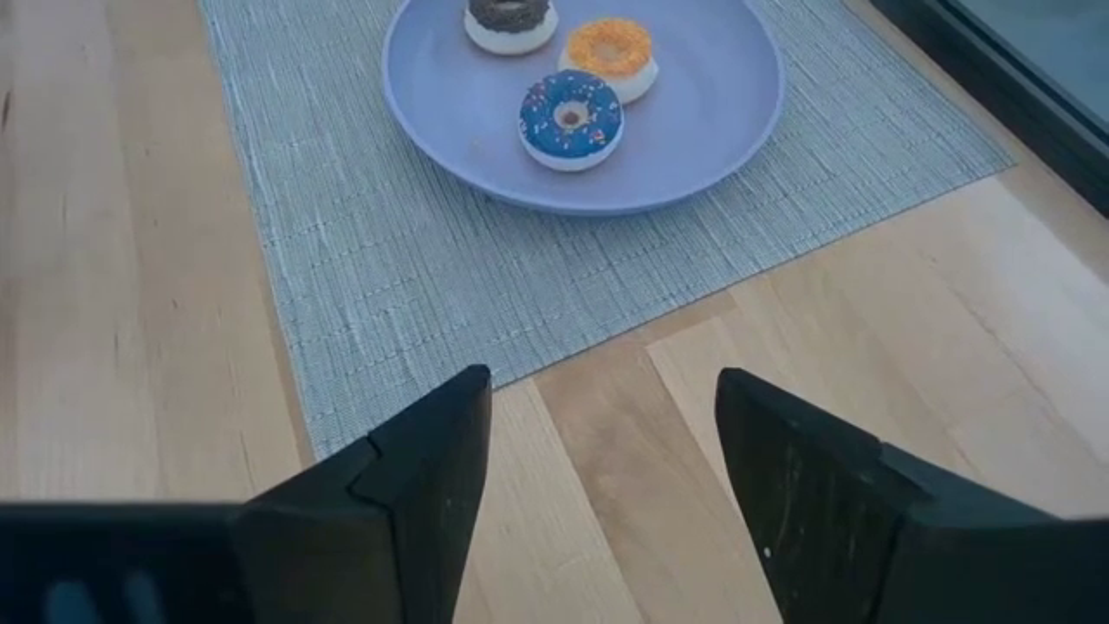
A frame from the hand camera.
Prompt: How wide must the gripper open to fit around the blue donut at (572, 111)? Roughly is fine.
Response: 47 millimetres.

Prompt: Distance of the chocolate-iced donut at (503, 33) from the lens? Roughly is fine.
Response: 295 millimetres.

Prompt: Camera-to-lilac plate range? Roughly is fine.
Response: 289 millimetres.

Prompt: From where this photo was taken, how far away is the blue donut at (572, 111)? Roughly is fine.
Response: 264 millimetres.

